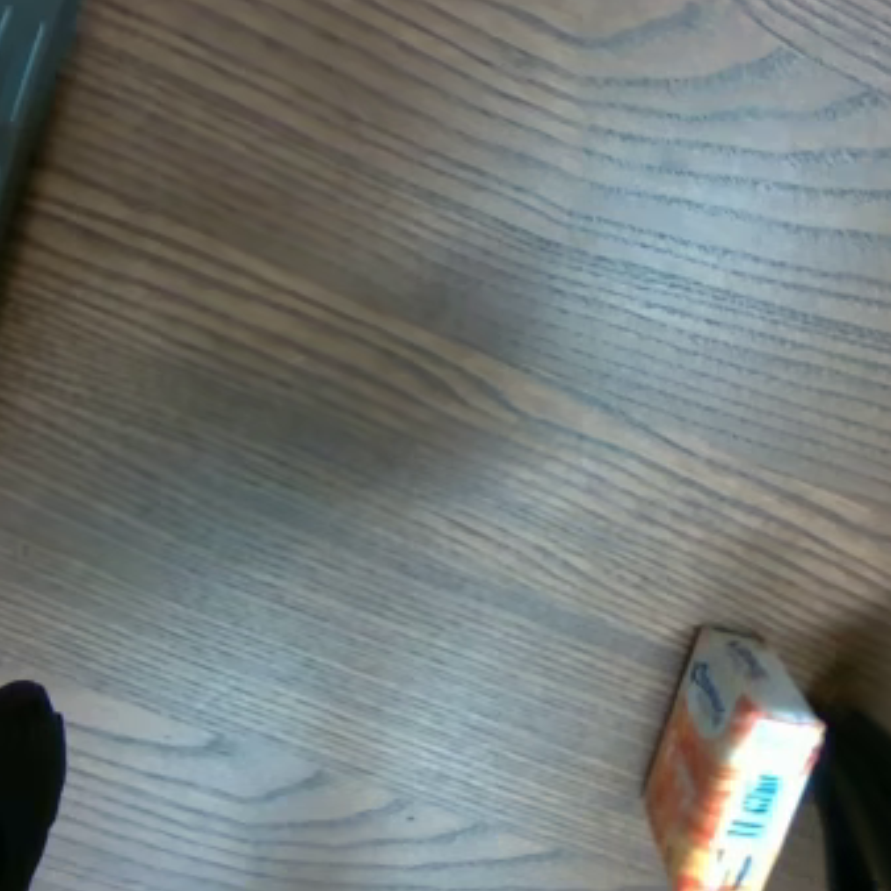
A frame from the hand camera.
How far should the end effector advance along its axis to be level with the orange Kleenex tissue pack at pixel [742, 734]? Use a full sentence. Along the tool axis, the orange Kleenex tissue pack at pixel [742, 734] sits beyond the tool tip by 4.6 inches.
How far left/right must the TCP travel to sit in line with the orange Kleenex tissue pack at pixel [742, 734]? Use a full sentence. The arm's lateral step to align the jaws with the orange Kleenex tissue pack at pixel [742, 734] is 2.8 inches right.
